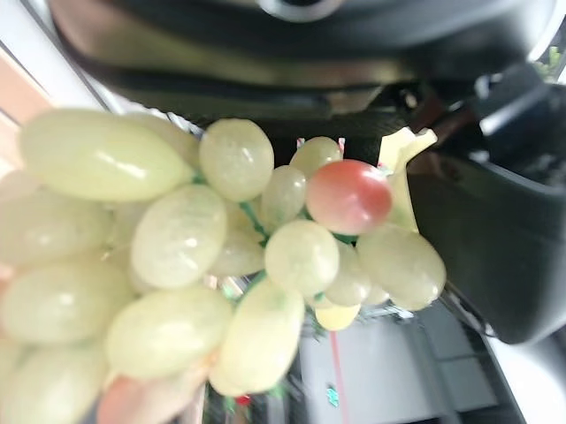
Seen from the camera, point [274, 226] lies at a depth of 8.4 cm.
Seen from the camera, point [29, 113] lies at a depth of 32.7 cm.
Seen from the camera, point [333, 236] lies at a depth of 8.2 cm.
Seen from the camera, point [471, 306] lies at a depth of 7.5 cm.
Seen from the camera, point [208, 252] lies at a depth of 6.8 cm.
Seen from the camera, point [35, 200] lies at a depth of 6.9 cm.
